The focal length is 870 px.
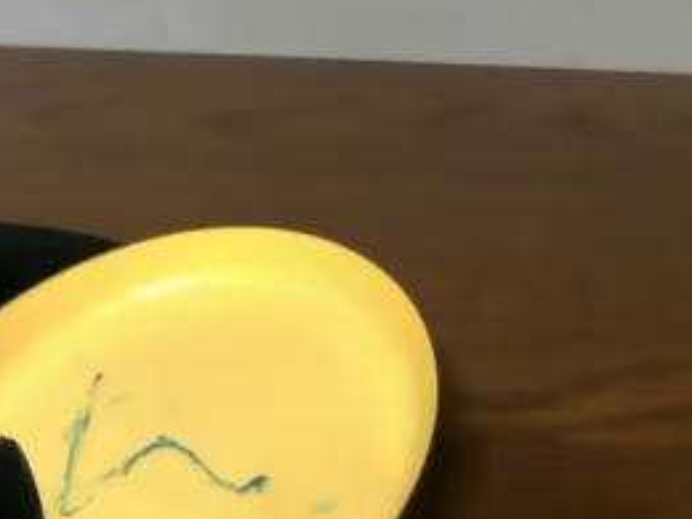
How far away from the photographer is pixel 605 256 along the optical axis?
0.39m

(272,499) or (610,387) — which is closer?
(272,499)

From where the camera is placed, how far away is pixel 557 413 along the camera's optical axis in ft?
1.04

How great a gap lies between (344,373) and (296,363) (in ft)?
0.06

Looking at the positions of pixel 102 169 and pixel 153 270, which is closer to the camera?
pixel 153 270

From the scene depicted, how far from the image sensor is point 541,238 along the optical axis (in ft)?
1.33

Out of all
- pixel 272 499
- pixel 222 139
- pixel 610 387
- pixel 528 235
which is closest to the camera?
pixel 272 499

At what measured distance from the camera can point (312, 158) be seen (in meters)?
0.47

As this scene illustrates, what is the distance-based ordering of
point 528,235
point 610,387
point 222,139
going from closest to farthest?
1. point 610,387
2. point 528,235
3. point 222,139

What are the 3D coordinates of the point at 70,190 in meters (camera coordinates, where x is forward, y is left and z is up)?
(0.450, 0.137, 0.036)

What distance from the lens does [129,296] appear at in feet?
1.12

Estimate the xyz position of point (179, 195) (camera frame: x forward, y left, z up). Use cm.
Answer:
(44.6, 8.2, 3.3)

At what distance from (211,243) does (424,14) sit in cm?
30.6

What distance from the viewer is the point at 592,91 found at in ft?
1.76

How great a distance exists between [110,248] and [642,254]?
0.781 ft

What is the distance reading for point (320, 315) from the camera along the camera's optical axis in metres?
0.32

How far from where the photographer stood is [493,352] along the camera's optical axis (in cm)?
34.5

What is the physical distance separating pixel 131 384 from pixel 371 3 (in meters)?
0.36

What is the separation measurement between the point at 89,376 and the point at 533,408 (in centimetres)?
16.0

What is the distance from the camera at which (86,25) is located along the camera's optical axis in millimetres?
610

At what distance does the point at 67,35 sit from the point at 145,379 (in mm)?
381

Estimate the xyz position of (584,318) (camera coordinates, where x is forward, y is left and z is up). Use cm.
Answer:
(35.9, -10.1, -2.5)

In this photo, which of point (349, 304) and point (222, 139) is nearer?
point (349, 304)
